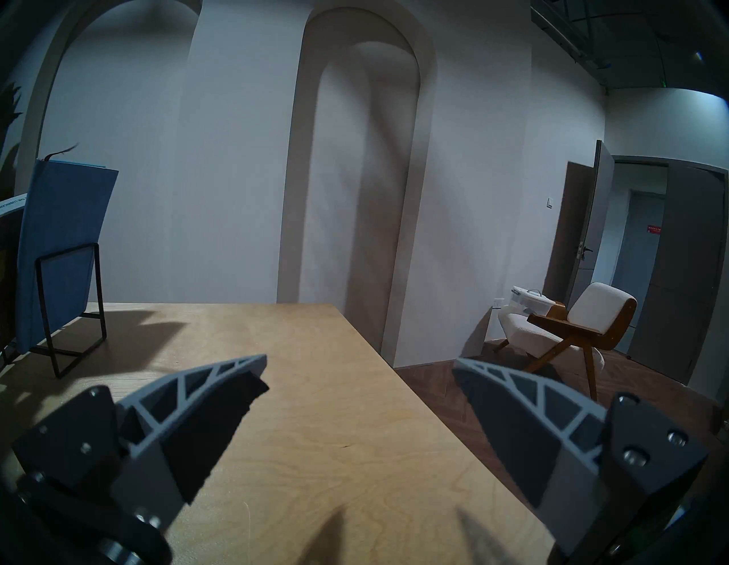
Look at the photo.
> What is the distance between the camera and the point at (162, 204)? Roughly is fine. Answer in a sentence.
By my estimate, the point at (162, 204) is 124 cm from the camera.
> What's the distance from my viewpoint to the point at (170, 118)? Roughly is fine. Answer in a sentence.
Relative to the camera, the point at (170, 118) sits at a depth of 115 cm.
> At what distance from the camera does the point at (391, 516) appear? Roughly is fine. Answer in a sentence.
From the viewpoint of this photo, the point at (391, 516) is 19 cm away.
